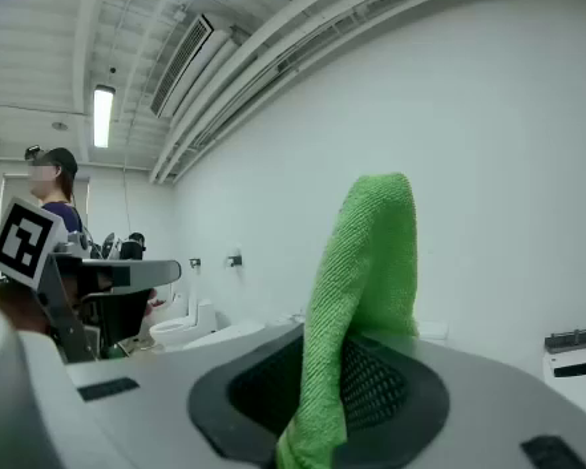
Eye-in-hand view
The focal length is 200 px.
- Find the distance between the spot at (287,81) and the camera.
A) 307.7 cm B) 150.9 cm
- B
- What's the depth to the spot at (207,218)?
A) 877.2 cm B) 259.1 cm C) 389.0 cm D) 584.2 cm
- B
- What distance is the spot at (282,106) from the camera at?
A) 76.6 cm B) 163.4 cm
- B
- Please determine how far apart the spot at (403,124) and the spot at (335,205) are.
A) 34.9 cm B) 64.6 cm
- B
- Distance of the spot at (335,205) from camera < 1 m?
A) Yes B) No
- B
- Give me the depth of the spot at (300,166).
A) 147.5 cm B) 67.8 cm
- A
